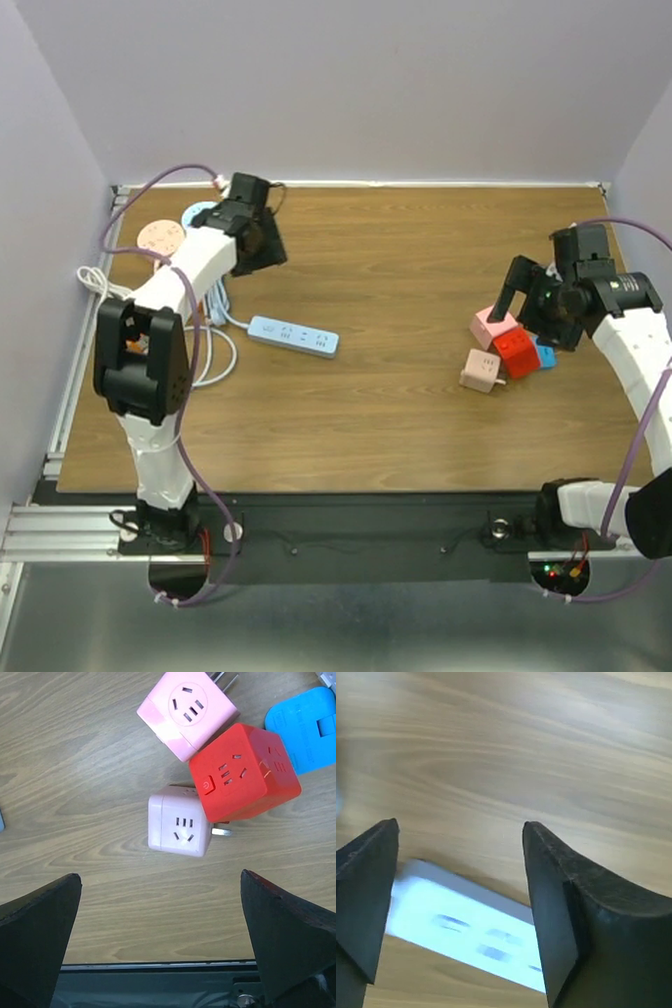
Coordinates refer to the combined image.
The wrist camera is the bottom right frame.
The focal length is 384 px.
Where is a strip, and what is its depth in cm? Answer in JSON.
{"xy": [473, 922], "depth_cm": 24.4}
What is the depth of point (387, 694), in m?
0.22
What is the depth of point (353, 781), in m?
0.23
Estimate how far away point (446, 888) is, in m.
0.24
